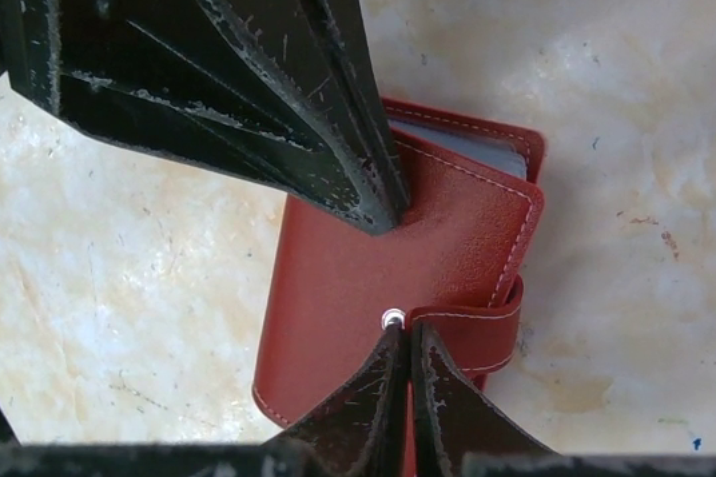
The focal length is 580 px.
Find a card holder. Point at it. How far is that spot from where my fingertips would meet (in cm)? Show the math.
Where the fingertips would meet: pixel (411, 336), depth ≈ 14.9 cm
Card holder: pixel (436, 269), depth ≈ 15.6 cm
Ahead = object depth - fingertip depth = 15.6 - 14.9 = 0.7 cm
Right of the fingertips ≈ 0.7 cm
Down from the fingertips ≈ -1.7 cm
Total distance = √(ahead² + right² + down²) = √(0.7² + 0.7² + (-1.7)²) = 2.0 cm
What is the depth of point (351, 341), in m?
0.170
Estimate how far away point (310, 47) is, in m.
0.102
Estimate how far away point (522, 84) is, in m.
0.163
